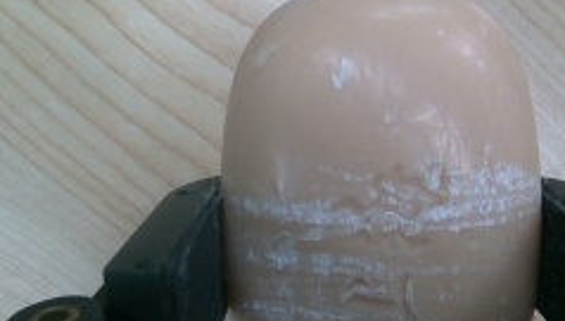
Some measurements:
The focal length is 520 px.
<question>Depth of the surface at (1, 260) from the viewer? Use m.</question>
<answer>0.154 m.</answer>
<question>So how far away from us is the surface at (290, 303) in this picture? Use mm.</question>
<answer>75 mm.</answer>
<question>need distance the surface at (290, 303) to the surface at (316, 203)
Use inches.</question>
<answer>0.6 in.</answer>
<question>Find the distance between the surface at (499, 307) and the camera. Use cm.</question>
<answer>7.2 cm.</answer>
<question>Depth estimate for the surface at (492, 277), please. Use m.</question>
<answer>0.071 m.</answer>
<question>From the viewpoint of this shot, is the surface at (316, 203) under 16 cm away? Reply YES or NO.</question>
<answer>YES.</answer>
